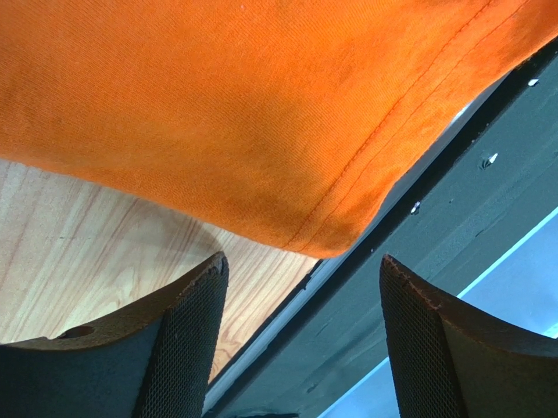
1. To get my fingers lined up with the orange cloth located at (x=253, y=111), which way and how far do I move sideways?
Around 1.3 cm left.
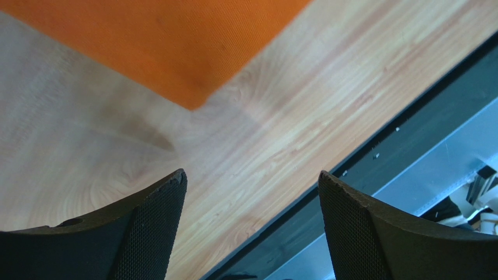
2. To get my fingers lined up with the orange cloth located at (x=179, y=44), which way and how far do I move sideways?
Around 3.0 cm left.
